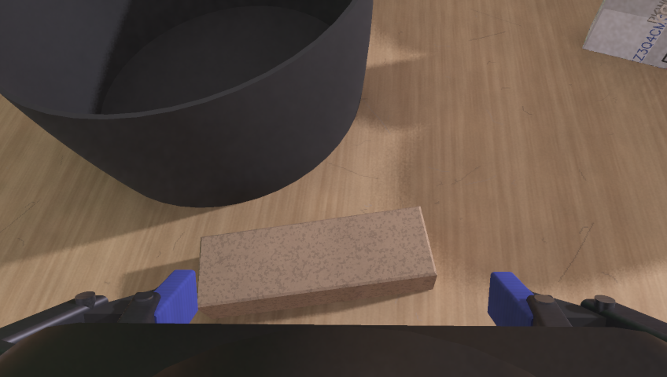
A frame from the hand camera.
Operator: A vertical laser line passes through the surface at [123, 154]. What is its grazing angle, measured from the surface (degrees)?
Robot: 5
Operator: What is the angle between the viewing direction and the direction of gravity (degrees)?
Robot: 32
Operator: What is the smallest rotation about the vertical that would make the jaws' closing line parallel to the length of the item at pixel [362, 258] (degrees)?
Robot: 7
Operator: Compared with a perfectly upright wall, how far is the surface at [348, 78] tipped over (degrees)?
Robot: 6
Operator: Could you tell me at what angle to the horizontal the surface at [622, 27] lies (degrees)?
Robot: 90
